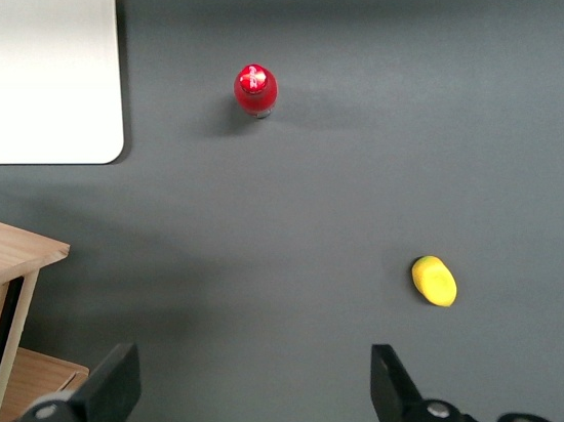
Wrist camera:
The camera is 23.7 inches above the table.
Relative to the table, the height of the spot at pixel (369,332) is 0.0 inches.
